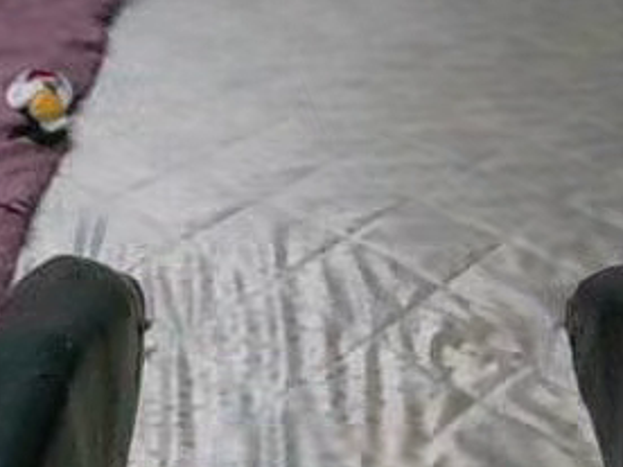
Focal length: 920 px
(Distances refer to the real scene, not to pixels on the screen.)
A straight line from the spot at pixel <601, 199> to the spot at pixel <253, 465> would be 0.46m long.
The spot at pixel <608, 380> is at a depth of 0.10m.
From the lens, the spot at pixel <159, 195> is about 0.82m away.
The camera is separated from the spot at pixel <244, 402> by 0.61m.
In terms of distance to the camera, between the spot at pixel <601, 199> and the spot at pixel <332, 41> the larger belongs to the spot at pixel <332, 41>.
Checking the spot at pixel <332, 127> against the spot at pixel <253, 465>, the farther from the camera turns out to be the spot at pixel <332, 127>.
